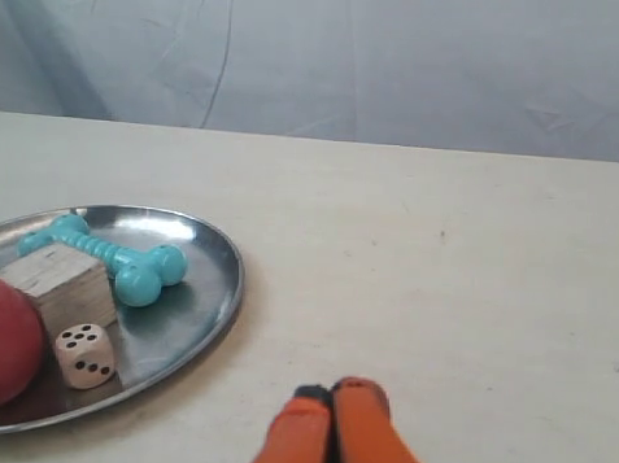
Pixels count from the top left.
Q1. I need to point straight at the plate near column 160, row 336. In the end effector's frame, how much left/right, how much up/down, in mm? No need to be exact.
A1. Go 113 millimetres left and 123 millimetres down.

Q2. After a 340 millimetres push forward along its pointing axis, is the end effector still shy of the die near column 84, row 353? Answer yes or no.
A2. no

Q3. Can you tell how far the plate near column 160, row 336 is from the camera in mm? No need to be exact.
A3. Its depth is about 428 millimetres.

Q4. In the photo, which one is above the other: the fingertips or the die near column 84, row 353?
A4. The die near column 84, row 353 appears above the fingertips in the photo.

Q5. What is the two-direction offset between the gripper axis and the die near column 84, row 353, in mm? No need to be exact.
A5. You'd move 143 millimetres left and 109 millimetres down.

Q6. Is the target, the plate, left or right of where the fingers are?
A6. I'm going with left.

